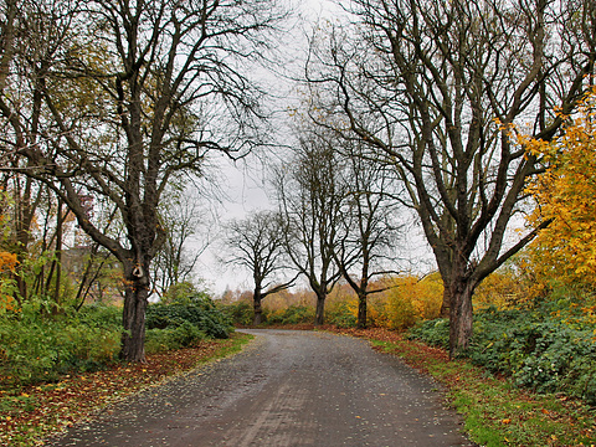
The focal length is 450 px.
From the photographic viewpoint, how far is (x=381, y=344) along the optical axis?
1705 cm

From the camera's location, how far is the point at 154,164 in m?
11.0

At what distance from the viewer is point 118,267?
16080 mm

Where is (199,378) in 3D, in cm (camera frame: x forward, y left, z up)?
(970, 213, -332)

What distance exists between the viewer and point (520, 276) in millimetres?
14682

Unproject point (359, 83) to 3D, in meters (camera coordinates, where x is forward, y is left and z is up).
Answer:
(13.02, -1.76, 4.03)

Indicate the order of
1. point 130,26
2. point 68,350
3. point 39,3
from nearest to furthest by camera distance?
point 39,3, point 68,350, point 130,26

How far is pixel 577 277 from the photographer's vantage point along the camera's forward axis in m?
6.66

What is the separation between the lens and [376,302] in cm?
2587

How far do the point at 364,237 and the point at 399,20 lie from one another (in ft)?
49.6

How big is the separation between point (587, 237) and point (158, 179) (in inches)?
388

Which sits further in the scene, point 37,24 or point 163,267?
point 163,267

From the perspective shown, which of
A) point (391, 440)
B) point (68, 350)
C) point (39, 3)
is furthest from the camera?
point (68, 350)

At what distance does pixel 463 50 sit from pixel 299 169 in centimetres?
1587

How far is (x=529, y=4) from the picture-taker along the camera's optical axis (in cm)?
1003

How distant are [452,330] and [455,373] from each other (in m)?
2.29

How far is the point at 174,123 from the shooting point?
40.8ft

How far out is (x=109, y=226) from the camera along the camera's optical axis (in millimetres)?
15771

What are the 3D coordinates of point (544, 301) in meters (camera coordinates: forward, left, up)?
(12.85, -6.80, -2.14)

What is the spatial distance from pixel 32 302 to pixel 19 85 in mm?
4099

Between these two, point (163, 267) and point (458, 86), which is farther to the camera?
point (163, 267)

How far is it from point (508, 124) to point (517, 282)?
9.84 metres

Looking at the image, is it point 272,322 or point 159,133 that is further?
point 272,322
